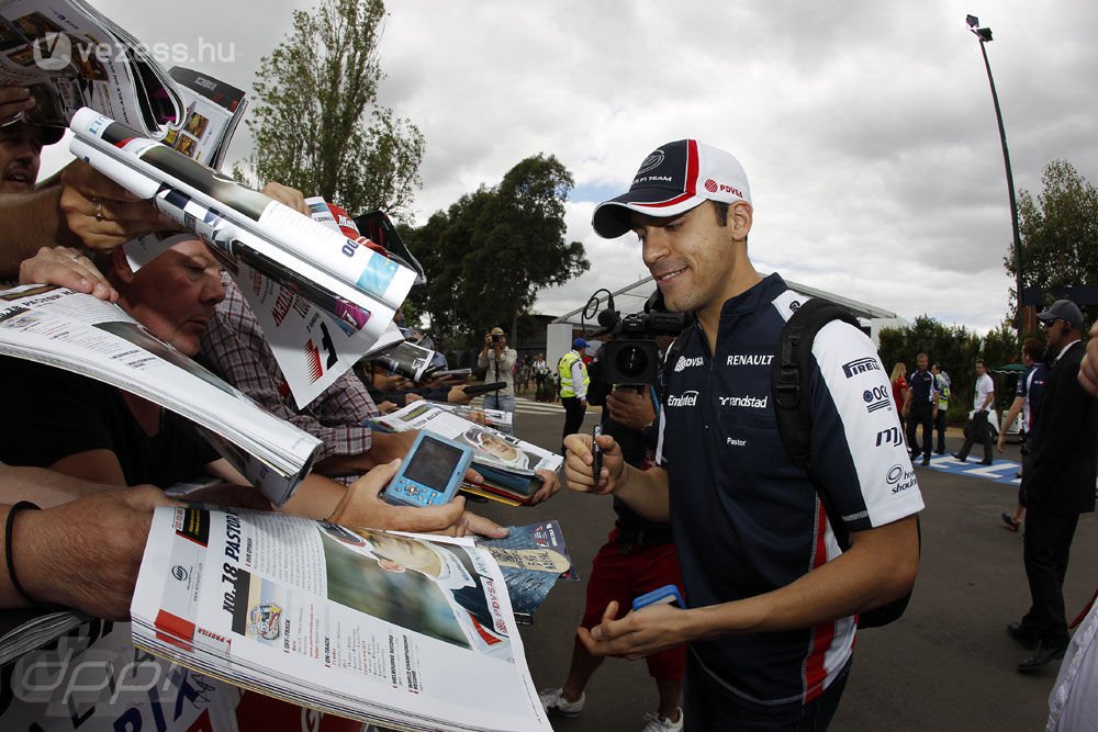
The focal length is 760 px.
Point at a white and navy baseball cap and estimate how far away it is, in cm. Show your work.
Location: (674, 186)
Edge pixels: (591, 217), (739, 161)
Apparent span = √((739 − 591)² + (217 − 161)²) = 158 px
Actual span ≈ 24.3 cm
Distance from the camera = focal length × actual span / apparent span = 760 × 24.3 / 158 = 116.9 cm
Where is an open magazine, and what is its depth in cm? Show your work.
Location: (261, 245)
Edge pixels: (77, 116), (383, 334)
Apparent span = √((383 − 77)² + (334 − 116)²) = 376 px
Actual span ≈ 34.4 cm
Distance from the camera = focal length × actual span / apparent span = 760 × 34.4 / 376 = 69.5 cm
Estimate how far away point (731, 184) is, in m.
1.182
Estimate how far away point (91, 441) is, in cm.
88.1
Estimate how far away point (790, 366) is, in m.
1.043
